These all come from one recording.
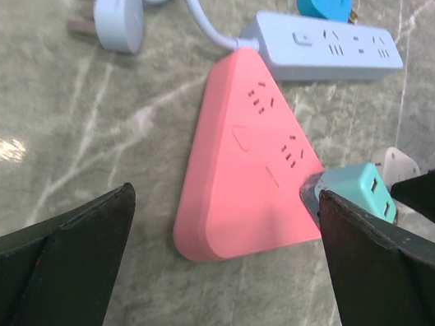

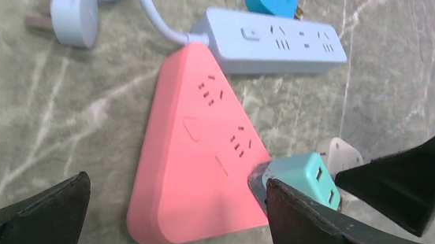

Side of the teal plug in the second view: right.
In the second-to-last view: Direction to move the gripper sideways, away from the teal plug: left.
